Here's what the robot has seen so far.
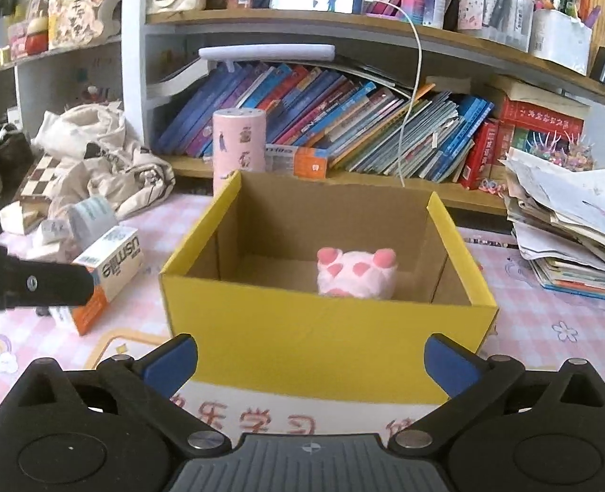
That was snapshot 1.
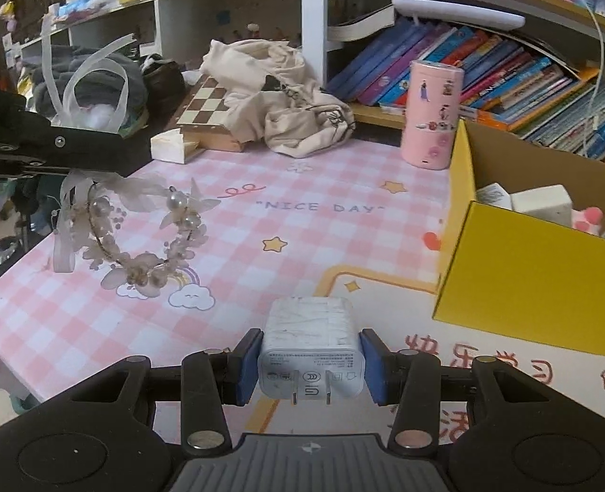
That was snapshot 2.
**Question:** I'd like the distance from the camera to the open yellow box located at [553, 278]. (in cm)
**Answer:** about 21.9cm

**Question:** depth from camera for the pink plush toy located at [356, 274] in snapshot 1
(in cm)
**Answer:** about 33.2cm

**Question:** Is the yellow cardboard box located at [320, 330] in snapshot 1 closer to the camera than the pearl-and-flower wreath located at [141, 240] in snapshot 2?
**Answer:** yes

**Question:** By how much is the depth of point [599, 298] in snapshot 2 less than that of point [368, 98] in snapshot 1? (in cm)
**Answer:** 38.5cm

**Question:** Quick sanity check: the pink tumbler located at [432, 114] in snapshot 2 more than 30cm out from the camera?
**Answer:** yes

